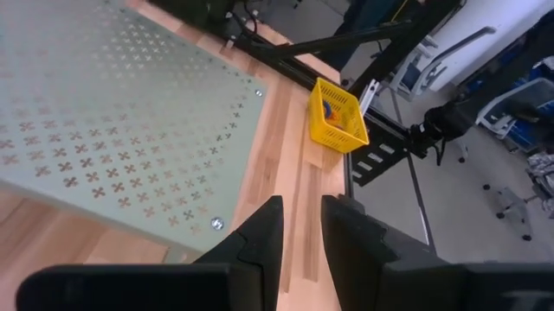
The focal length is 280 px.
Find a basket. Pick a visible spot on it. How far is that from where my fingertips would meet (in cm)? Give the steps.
Where the fingertips would meet: at (304, 207), depth ≈ 11.0 cm
Basket: at (344, 138), depth ≈ 54.9 cm
Forward = object depth - fingertip depth = 54.9 - 11.0 = 43.9 cm
Right of the fingertips ≈ 11.9 cm
Down from the fingertips ≈ -5.8 cm
Distance = sqrt(forward^2 + right^2 + down^2) = sqrt(43.9^2 + 11.9^2 + (-5.8)^2) = 45.9 cm
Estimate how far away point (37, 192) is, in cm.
15.7
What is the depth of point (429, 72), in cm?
228.2
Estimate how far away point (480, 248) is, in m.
2.468
